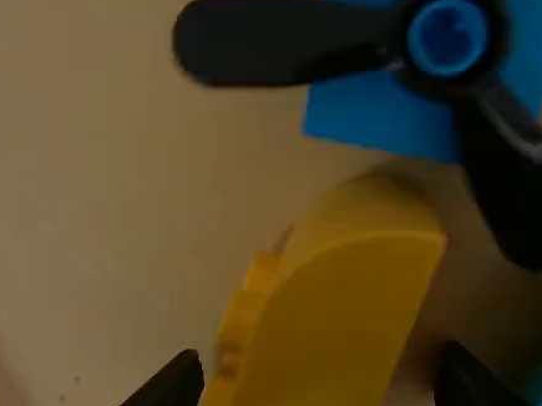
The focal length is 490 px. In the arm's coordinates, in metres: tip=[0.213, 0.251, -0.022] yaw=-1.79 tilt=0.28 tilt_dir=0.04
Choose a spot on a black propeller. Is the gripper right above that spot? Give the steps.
Black propeller: at (449, 35)
Spot straight below the gripper: (319, 371)
Error right in the image ≈ 0.017 m
Error up in the image ≈ 0.060 m
Image right, in the arm's axes = (cos(yaw), sin(yaw)) = (cos(-1.79), sin(-1.79)) = (-0.217, -0.976)
Image up, in the arm's axes = (-sin(yaw), cos(yaw)) = (0.976, -0.217)
Move = error right * image right + error up * image up = 0.017 * (-0.217, -0.976) + 0.060 * (0.976, -0.217) = (0.055, -0.030) m
New position = tip + move = (0.213, 0.251) + (0.055, -0.030) = (0.268, 0.221) m
Length of the move = sqrt(0.055^2 + (-0.030)^2) = 0.063 m
Lined up (within 0.02 m)? 0.063 >= 0.02, so no
